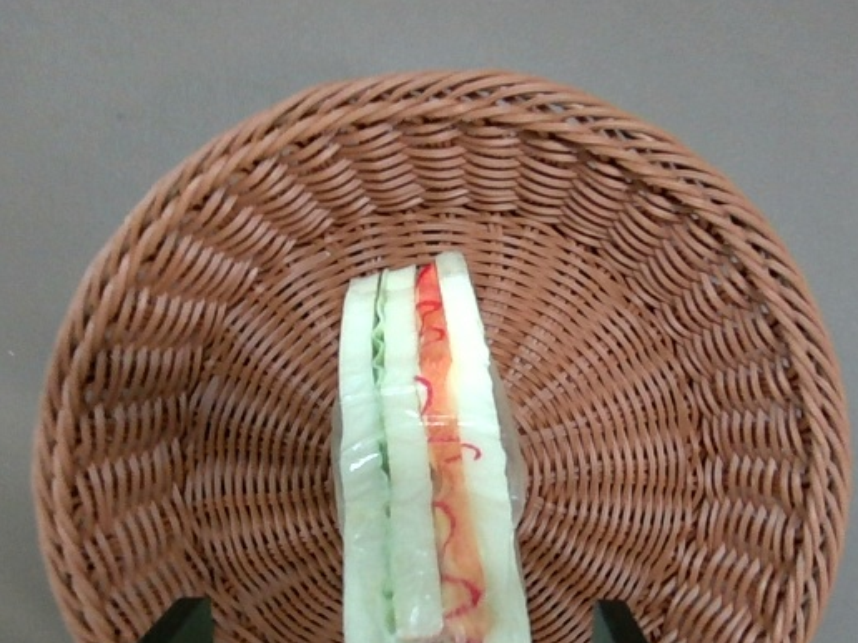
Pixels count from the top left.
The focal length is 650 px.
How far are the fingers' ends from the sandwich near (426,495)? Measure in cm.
The gap is 3.0 cm.
